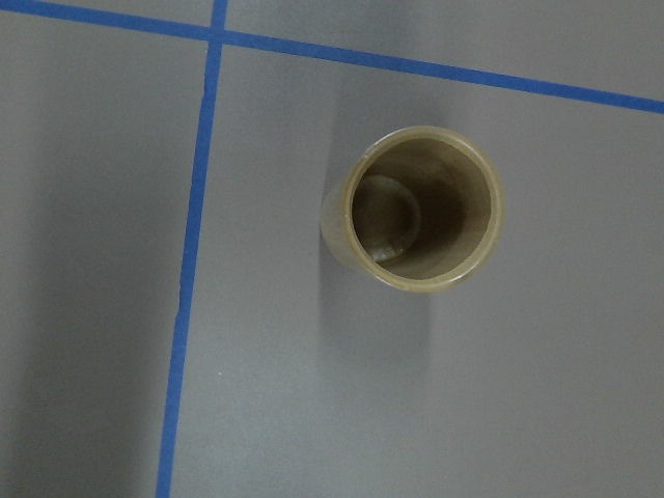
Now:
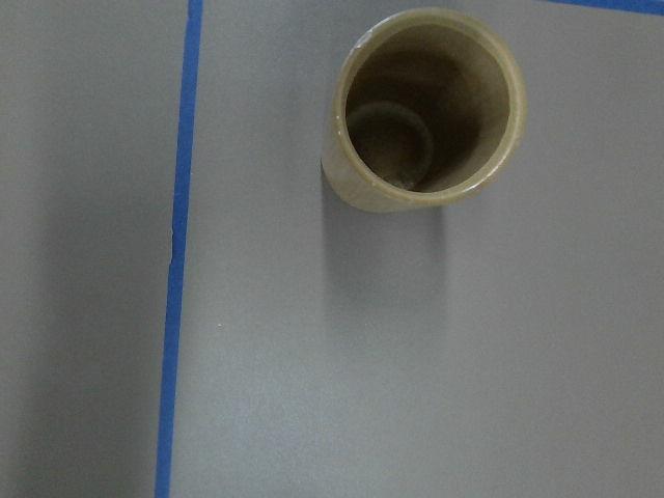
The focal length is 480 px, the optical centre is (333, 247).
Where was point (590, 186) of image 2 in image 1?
[559, 255]
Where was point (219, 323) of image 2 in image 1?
[220, 371]
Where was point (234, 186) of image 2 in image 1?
[240, 245]
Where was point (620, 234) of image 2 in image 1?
[584, 299]
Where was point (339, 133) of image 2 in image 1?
[347, 228]
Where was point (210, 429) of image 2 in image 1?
[206, 471]
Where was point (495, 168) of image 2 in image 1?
[477, 262]
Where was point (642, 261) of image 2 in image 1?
[603, 323]
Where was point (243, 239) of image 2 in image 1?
[245, 294]
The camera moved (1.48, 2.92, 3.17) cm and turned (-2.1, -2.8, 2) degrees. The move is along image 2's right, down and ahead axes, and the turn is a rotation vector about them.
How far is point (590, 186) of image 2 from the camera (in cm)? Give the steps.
In image 1: (559, 255)
Lens distortion: small
Corrected for the turn = (559, 255) rotated by (2.1, 2.8, -2) degrees = (588, 229)
Disparity in y = 229 − 186 = 43 px
Pixels from centre = 229 − 247 = -18 px
Depth = (focal length × move down − pixels from centre × move ahead) ÷ disparity = (480 × 2.92 − (-18) × 3.17) ÷ 43 = (1401.6 − (-57.06)) ÷ 43 = 1458.66 ÷ 43 = 33.9 cm
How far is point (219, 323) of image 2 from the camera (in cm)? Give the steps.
In image 1: (220, 371)
Lens distortion: small
Corrected for the turn = (220, 371) rotated by (2.1, 2.8, -2) degrees = (249, 355)
Disparity in y = 355 − 323 = 32 px
Pixels from centre = 355 − 247 = 108 px
Depth = (focal length × move down − pixels from centre × move ahead) ÷ disparity = (480 × 2.92 − 108 × 3.17) ÷ 32 = (1401.6 − 342.36) ÷ 32 = 1059.24 ÷ 32 = 33.1 cm
